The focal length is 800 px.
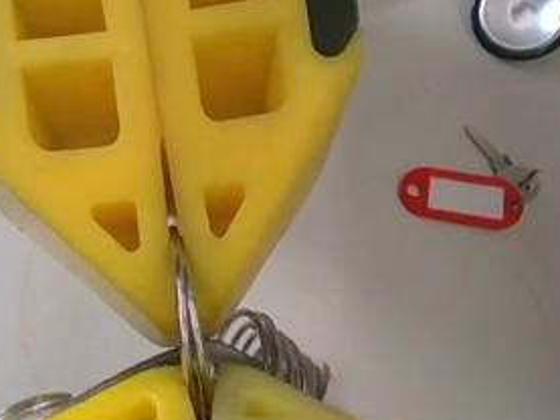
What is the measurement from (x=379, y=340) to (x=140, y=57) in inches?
9.19

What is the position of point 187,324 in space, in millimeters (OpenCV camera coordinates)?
(-11, 13, 90)

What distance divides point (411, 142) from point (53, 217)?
0.272 meters

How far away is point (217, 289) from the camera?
9.2cm

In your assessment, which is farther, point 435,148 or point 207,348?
point 435,148

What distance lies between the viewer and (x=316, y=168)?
102 mm

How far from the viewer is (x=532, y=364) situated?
1.017 ft

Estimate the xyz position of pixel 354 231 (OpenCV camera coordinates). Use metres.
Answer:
(0.029, 0.008, 0.326)

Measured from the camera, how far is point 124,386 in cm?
8.6

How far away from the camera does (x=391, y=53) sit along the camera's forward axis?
366 millimetres

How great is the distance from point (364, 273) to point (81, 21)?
23.5 cm

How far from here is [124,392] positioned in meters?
0.084

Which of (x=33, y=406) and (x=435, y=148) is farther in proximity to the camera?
(x=435, y=148)

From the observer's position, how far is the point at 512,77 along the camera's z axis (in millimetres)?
366

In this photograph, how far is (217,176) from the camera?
9.2cm

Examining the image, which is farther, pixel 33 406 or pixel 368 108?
pixel 368 108

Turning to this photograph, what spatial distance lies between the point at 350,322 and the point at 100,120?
0.223 meters
